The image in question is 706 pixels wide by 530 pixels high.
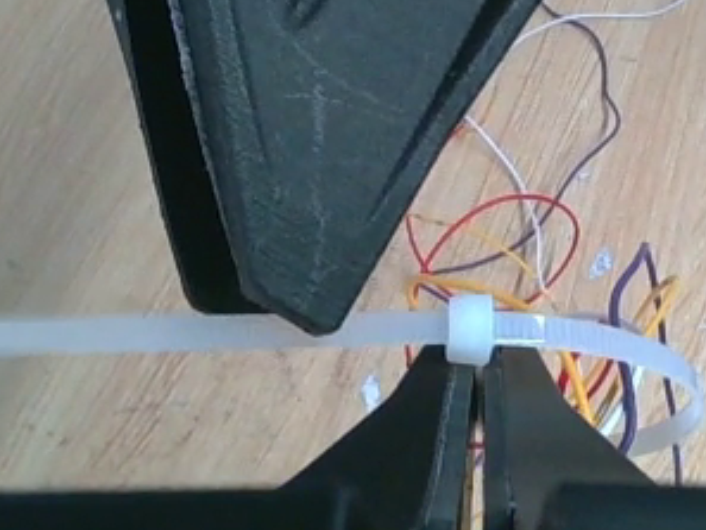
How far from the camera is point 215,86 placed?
0.358ft

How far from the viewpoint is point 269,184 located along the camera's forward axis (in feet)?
0.360

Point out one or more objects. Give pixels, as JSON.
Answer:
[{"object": "translucent white zip tie", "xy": [471, 333]}]

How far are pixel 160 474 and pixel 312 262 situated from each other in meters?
0.307

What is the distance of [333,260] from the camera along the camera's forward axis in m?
0.112

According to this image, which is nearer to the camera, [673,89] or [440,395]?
[440,395]

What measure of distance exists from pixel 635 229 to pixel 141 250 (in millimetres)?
228

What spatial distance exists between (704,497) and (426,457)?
0.057 m

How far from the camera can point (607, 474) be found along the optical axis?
8.3 centimetres

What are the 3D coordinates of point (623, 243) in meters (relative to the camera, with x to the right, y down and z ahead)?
(0.123, -0.010, 0.410)

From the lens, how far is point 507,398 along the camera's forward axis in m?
0.106

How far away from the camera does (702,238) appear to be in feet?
1.329

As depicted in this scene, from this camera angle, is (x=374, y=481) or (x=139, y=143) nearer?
(x=374, y=481)

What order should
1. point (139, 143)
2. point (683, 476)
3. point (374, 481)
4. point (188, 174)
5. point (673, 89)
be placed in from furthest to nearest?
point (139, 143) > point (673, 89) > point (683, 476) > point (188, 174) > point (374, 481)

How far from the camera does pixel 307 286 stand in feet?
0.364

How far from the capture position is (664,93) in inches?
17.43

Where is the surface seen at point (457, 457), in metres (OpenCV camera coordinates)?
(0.010, 0.019, 0.091)

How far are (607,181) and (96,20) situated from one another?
0.937 feet
